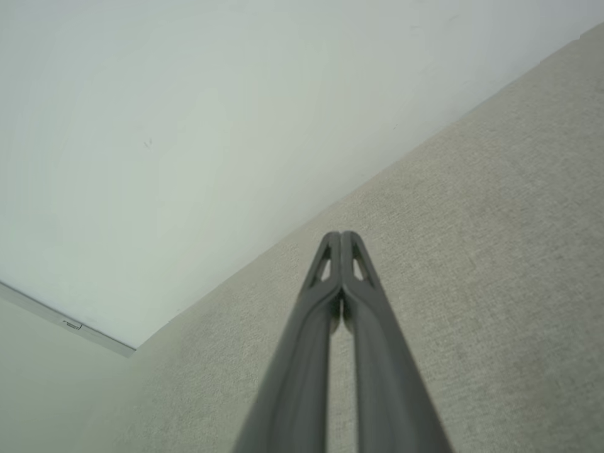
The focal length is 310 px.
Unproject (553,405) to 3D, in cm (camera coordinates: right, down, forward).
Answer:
(11.6, 8.4, 12.7)

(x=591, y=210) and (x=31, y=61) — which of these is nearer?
(x=591, y=210)

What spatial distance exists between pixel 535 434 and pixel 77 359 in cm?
116.0

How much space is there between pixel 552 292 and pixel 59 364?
1174 millimetres

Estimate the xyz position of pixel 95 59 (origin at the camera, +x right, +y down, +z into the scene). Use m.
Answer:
(-0.357, -0.290, 0.548)

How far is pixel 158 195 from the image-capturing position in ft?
2.28

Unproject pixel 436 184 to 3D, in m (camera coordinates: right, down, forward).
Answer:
(0.136, -0.044, 0.296)

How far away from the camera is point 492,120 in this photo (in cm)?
30.9

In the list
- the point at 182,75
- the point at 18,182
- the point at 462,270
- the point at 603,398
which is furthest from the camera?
the point at 18,182

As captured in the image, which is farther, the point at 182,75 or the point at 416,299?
the point at 182,75

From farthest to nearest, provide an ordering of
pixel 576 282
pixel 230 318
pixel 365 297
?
pixel 230 318
pixel 576 282
pixel 365 297

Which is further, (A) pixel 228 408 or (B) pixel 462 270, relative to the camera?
(A) pixel 228 408

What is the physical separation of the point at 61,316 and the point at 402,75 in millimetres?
1136

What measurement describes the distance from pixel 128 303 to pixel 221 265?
0.34 metres

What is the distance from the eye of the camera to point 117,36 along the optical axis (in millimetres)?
523

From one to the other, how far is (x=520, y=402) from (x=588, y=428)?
0.03 metres

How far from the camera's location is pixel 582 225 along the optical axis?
0.16m

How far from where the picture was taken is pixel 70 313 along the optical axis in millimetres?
969

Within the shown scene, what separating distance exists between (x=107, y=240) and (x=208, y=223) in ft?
0.88

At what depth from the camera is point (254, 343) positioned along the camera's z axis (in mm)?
337

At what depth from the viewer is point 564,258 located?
16.0cm

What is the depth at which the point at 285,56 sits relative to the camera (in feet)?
1.67

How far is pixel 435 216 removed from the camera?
0.26 metres
